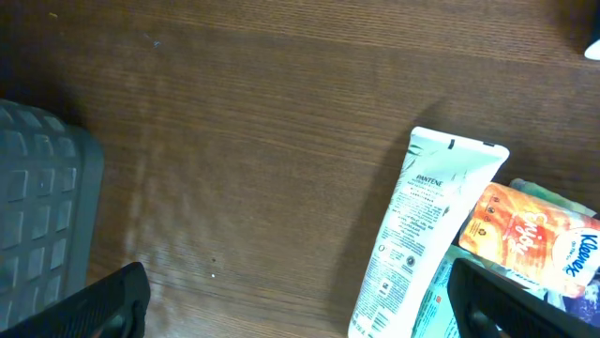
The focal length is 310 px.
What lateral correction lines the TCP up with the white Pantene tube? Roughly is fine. 11cm right
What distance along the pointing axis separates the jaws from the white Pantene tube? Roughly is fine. 14cm
